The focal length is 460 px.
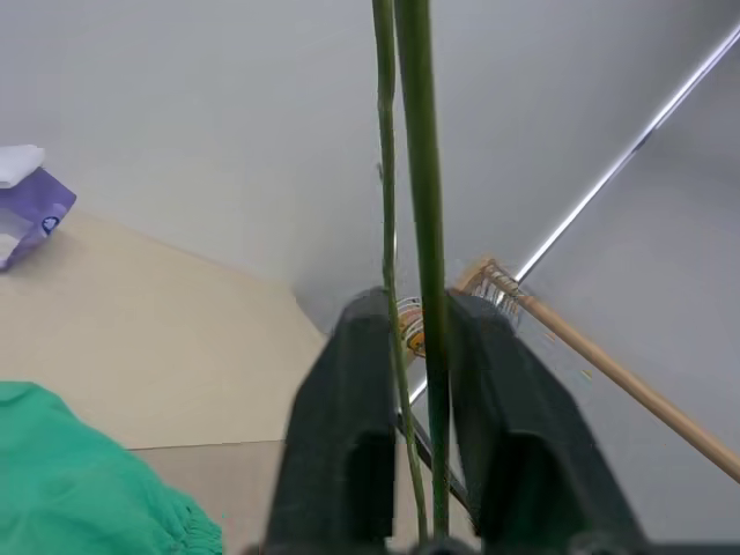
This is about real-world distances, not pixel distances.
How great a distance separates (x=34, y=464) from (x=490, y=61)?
907 millimetres

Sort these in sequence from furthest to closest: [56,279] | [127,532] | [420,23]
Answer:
1. [56,279]
2. [127,532]
3. [420,23]

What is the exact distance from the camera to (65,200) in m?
0.491

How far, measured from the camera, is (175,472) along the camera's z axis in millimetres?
351

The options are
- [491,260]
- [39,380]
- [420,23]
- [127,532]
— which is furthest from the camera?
[491,260]

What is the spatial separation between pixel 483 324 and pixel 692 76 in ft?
5.713

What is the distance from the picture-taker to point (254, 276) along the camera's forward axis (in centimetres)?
83.8

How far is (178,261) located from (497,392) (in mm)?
708

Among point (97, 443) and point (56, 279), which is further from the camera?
point (56, 279)

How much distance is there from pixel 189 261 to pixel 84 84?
0.968 feet

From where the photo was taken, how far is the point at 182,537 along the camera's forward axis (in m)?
0.285

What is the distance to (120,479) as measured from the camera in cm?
28.9

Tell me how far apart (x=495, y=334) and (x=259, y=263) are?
2.560ft

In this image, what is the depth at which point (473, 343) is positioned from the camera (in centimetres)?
7.6

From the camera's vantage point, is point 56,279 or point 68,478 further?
point 56,279

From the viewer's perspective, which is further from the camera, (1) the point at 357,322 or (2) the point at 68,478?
(2) the point at 68,478

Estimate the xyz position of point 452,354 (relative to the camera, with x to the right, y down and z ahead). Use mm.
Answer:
(16, 14, 87)

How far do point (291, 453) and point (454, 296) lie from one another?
0.150ft

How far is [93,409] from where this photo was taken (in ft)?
1.146

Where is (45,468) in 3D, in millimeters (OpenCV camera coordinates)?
(-191, 112, 267)

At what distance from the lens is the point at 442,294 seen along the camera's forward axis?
89 mm

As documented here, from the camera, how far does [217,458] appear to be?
1.305 feet

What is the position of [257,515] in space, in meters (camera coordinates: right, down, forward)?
(-0.091, 0.194, 0.373)
